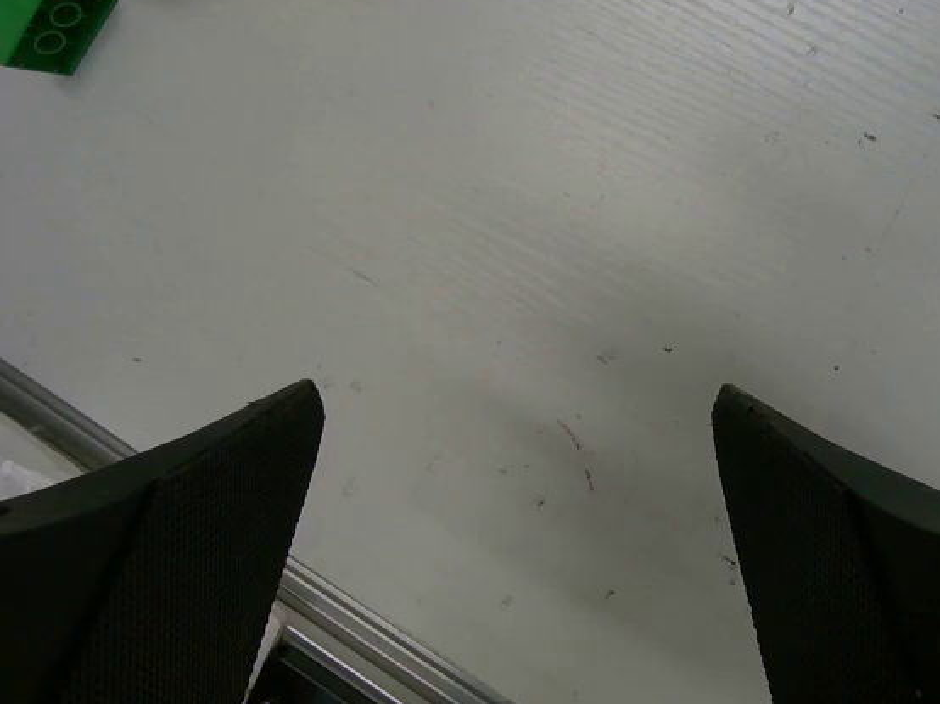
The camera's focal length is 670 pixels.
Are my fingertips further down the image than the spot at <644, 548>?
No
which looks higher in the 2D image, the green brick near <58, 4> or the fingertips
The green brick near <58, 4>
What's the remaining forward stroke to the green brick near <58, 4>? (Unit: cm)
20.2 centimetres
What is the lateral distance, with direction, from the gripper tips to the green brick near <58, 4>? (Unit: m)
Left 0.203 metres
